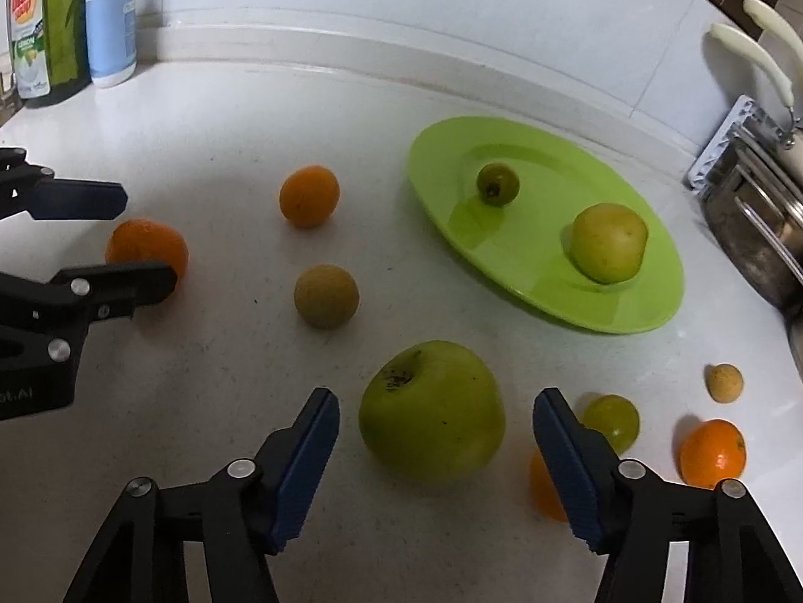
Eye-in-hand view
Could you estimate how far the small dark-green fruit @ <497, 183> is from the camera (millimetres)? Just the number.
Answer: 232
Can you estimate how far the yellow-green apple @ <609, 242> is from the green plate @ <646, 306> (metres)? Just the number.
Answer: 0.051
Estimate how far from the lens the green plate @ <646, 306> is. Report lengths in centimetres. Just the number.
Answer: 21.3
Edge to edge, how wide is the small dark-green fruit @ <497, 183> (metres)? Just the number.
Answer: 0.028
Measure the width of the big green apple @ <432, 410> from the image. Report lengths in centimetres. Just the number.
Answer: 4.8
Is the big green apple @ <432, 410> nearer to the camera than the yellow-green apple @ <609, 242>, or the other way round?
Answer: big green apple
